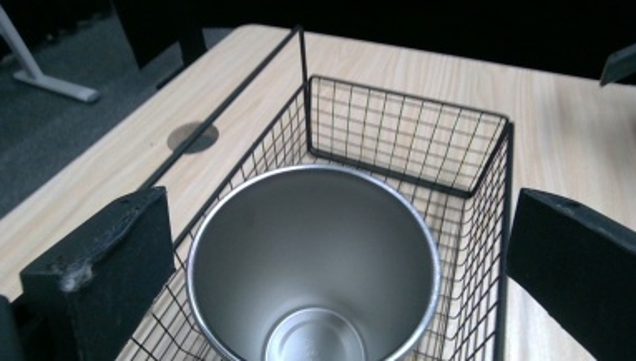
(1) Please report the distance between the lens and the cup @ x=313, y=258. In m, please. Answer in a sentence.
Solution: In this image, the depth of the cup @ x=313, y=258 is roughly 0.185 meters.
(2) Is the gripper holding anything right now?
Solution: No, the gripper's fingers are open and nothing is held between them.
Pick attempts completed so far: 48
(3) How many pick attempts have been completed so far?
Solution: 48 pick attempts have been completed so far.
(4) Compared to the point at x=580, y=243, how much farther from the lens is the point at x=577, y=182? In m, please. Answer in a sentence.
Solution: The depth of the point at x=577, y=182 exceeds that of the point at x=580, y=243 by 0.233 meters.
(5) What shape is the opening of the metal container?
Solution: Round
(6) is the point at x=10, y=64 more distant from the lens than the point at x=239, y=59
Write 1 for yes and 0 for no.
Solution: 1
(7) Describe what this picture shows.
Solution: A shiny metal cup sits in a black wire basket on a light wood table, with dark gripper fingers on either side.
